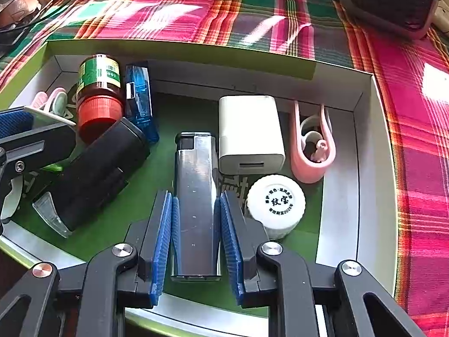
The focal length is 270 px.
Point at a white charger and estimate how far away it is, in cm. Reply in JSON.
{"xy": [251, 131], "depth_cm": 12.9}
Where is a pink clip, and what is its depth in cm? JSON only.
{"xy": [314, 140], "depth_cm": 13.4}
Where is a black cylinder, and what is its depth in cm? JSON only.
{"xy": [100, 171], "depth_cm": 11.9}
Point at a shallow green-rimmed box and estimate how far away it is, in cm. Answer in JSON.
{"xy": [345, 102], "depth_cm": 14.9}
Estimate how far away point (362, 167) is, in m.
0.13
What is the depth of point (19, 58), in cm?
23.7
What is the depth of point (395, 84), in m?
0.17
